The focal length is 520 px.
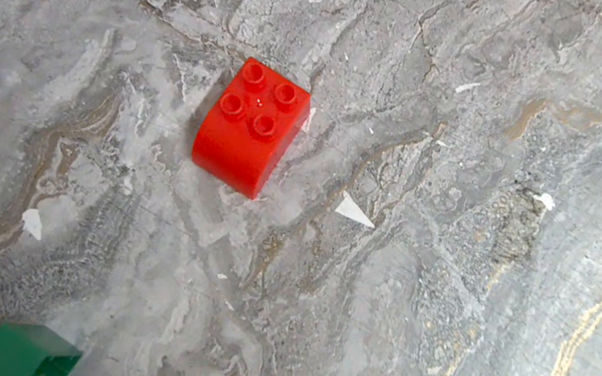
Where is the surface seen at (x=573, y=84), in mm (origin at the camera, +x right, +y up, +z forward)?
(140, 50, 251)

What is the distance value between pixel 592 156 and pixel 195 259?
19.1cm

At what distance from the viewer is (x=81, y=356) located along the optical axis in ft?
0.73

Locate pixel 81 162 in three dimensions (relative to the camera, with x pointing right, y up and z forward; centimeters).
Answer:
(-9.0, 1.0, 24.4)

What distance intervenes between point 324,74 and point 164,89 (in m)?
0.07

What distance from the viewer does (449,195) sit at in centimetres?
23.7

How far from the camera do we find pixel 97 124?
0.815ft

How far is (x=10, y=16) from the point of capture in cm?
26.3

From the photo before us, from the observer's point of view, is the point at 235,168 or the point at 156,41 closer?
the point at 235,168

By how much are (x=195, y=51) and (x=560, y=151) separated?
0.592ft

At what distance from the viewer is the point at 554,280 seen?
0.23m

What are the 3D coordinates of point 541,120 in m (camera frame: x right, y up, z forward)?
(0.120, 0.031, 0.246)

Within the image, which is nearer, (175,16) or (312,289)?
(312,289)

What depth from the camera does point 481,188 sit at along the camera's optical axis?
0.779 feet

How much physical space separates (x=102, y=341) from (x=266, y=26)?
0.15m

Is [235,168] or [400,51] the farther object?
[400,51]

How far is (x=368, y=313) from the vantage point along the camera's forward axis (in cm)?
22.4

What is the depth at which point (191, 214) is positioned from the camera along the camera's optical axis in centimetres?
23.7

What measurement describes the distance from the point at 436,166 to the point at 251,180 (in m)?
0.09

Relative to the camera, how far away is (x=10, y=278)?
0.23m

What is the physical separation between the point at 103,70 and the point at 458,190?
0.553 feet
